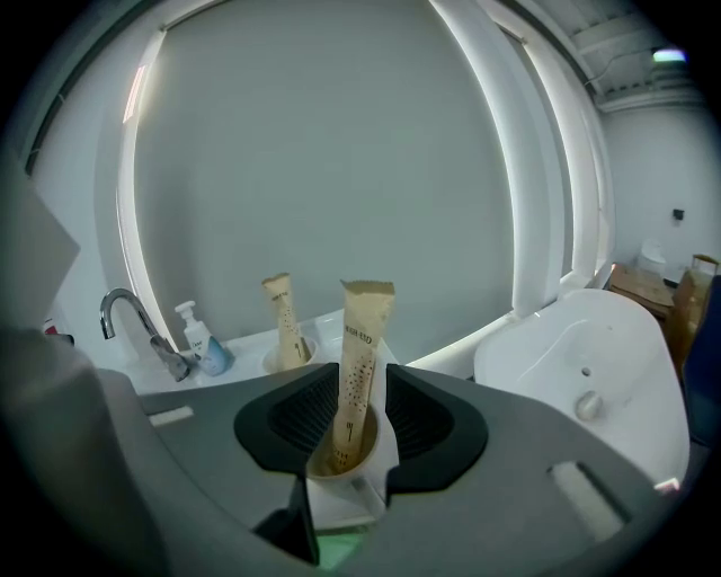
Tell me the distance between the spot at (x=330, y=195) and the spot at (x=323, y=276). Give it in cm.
23.8 centimeters

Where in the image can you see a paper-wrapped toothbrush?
(x=363, y=339)

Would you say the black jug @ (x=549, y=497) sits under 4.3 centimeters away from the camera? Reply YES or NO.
can't see any black jug

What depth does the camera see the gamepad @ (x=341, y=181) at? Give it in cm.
not in frame

